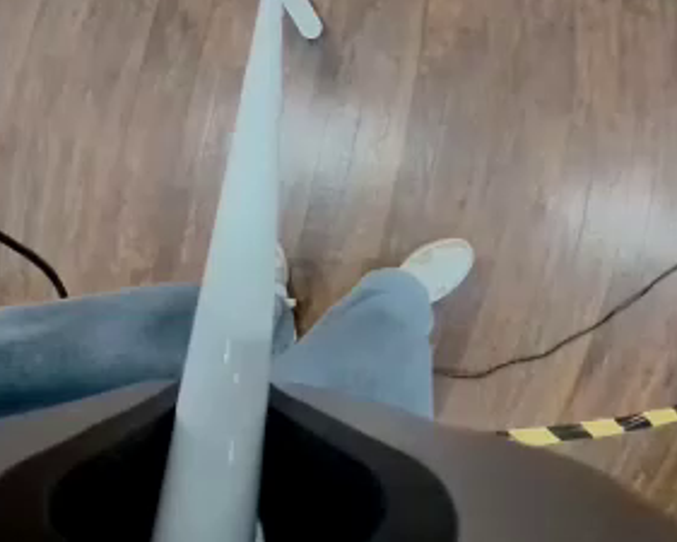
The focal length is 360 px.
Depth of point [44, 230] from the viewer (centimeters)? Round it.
The camera is 82 cm from point [44, 230].
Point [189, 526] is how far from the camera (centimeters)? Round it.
8 cm.
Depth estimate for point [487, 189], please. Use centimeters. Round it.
It's about 74 cm away.
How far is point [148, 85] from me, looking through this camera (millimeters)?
Around 733 mm.
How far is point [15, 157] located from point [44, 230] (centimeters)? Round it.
27 cm
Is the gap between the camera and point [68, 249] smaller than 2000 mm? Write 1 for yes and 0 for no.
1
